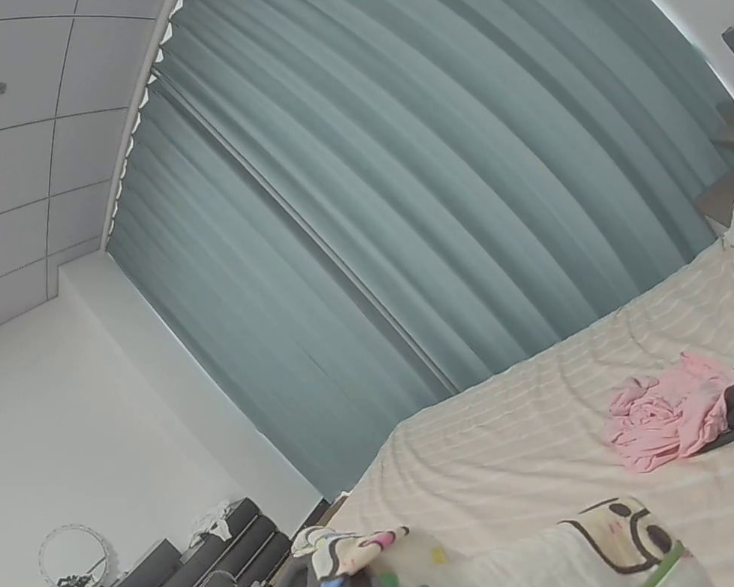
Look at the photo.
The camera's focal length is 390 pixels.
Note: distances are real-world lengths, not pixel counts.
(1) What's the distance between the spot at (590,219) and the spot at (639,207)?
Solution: 0.6 feet.
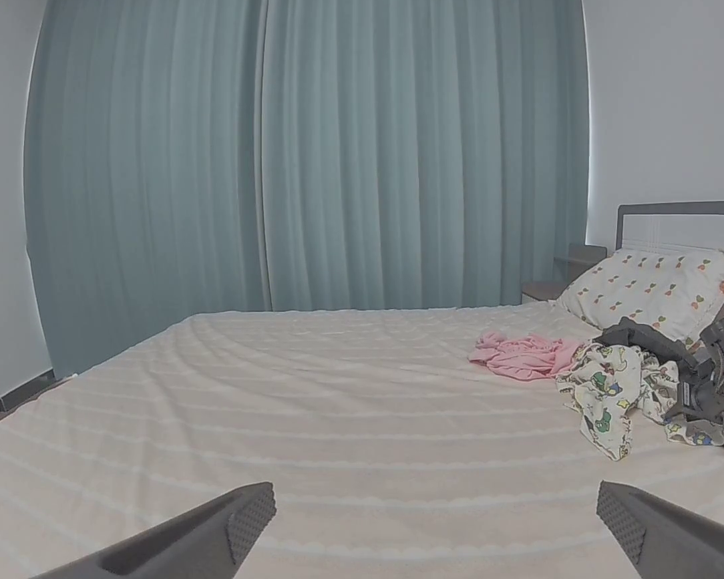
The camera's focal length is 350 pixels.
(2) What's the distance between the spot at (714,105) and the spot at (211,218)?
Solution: 7.0 feet.
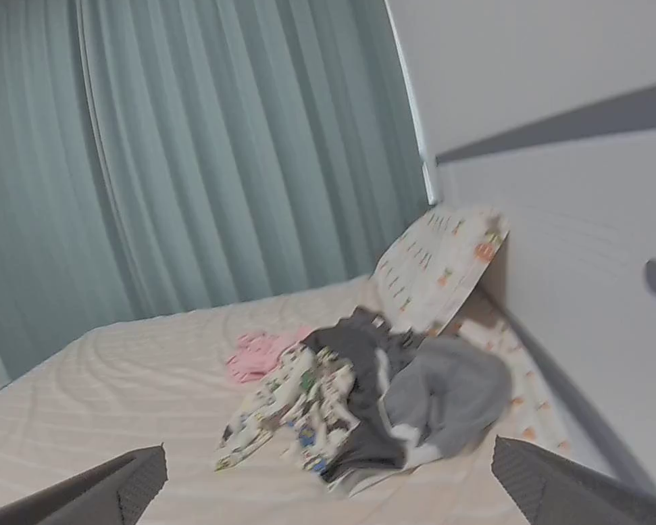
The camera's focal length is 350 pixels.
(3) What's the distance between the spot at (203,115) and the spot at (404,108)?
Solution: 3.2 feet.
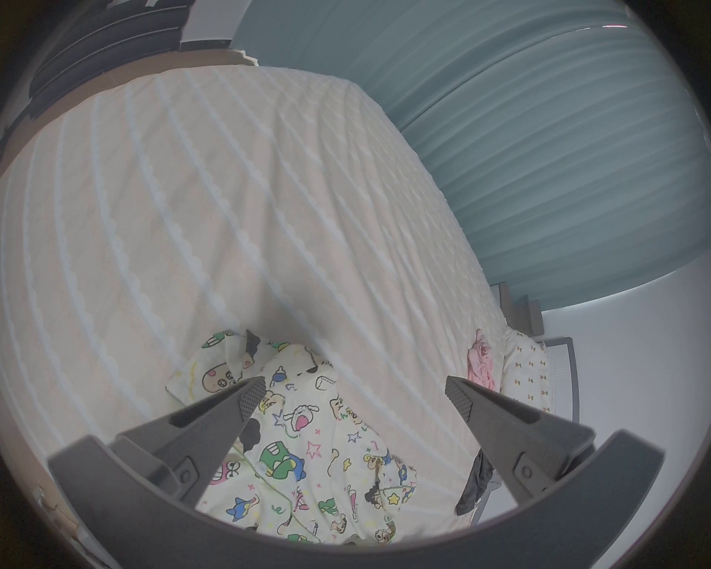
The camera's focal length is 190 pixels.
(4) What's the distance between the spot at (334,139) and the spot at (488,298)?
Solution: 3.4 feet.
